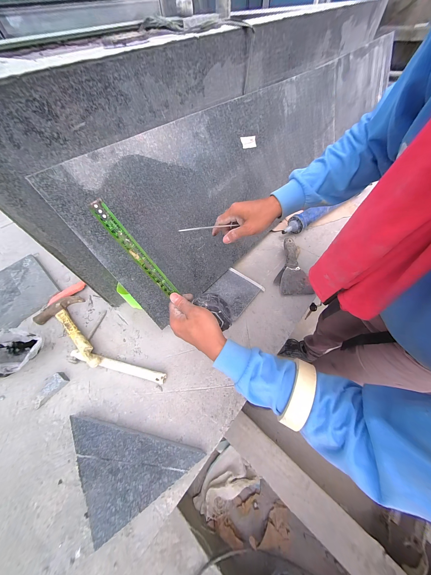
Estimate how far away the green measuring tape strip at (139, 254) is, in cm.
29.3
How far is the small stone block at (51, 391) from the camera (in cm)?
43.1
